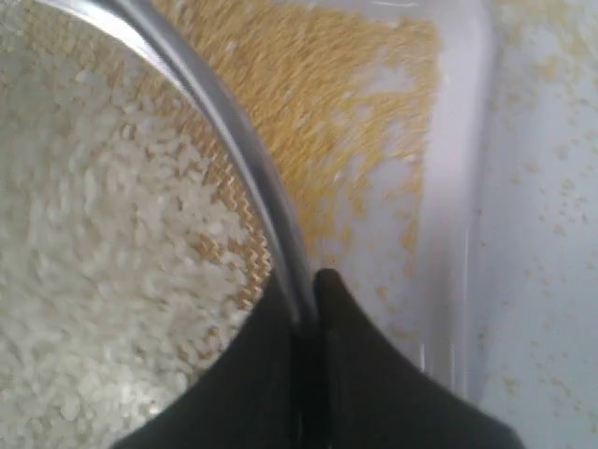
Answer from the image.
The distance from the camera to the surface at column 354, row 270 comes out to 193 mm.
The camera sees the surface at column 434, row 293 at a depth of 194 mm.
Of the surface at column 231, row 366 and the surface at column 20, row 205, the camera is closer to the surface at column 231, row 366.
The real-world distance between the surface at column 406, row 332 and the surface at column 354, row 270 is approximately 35 mm.
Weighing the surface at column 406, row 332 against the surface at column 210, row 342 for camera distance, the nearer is the surface at column 210, row 342.
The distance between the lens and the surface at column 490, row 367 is 197 mm.
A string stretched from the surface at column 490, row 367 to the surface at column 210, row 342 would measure 126 mm.
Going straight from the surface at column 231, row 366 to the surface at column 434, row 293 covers 133 mm.
